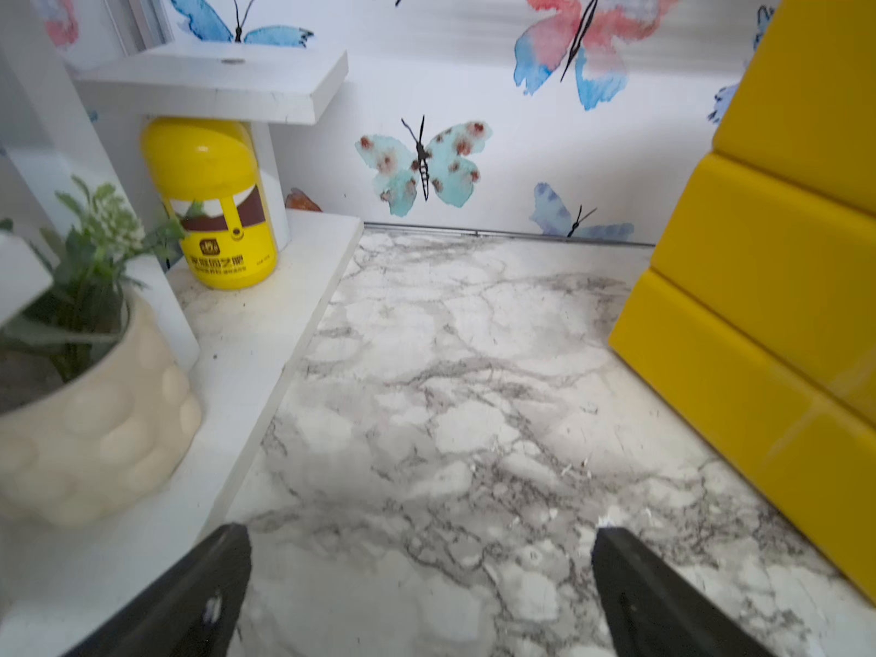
Question: Does the yellow drawer near column 818, row 448 appear on the left or right relative to the tool tip?
Answer: right

Question: Looking down the gripper's axis, how far ahead of the tips is the yellow drawer near column 818, row 448 (millimetres)? Roughly is fine.
Answer: 84

